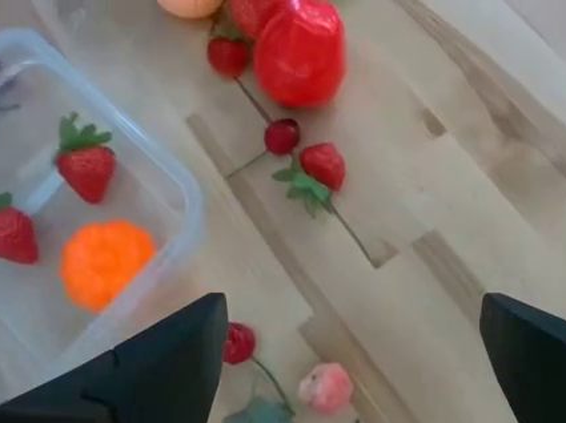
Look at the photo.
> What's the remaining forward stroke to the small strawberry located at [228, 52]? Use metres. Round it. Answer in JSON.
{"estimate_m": 0.21}
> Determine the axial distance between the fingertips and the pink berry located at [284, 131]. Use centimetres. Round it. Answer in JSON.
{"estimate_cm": 17}
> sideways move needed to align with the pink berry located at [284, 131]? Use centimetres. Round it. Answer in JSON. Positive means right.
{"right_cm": -4}
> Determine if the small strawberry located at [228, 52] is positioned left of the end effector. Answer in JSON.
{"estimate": true}
